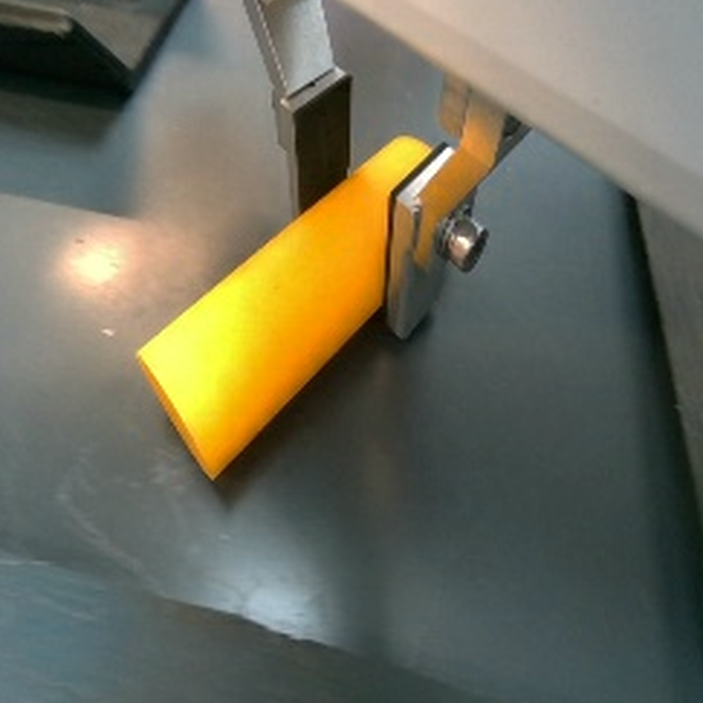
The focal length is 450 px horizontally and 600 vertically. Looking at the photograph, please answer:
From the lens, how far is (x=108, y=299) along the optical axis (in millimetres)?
145

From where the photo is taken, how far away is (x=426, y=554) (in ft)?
0.380

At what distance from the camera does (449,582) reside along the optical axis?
0.113 metres

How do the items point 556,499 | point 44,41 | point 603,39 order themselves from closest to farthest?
1. point 603,39
2. point 556,499
3. point 44,41

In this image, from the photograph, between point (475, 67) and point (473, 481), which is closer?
point (475, 67)

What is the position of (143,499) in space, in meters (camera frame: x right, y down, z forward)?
(-0.055, 0.029, 0.118)

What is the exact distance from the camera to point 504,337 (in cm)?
14.6

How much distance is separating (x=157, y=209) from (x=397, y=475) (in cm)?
11.3

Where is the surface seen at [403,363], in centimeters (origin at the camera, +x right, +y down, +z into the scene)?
(1.6, 0.3, 14.0)

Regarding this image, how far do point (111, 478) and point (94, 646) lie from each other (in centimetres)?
4.1

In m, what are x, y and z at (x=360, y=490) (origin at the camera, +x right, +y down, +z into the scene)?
(0.002, 0.028, 0.122)

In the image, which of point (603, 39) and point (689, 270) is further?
point (689, 270)

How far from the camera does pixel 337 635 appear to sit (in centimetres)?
10.7

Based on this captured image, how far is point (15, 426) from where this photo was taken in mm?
125

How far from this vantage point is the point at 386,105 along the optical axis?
0.641ft

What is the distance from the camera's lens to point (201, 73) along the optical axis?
200 mm

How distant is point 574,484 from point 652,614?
2.8 cm

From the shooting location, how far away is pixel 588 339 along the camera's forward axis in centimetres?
14.6

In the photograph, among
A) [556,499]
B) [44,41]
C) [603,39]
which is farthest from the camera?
[44,41]

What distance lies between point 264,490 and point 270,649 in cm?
3.3

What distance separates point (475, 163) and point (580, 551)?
0.264 feet

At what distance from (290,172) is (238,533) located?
3.52 inches

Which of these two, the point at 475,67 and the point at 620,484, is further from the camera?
the point at 620,484
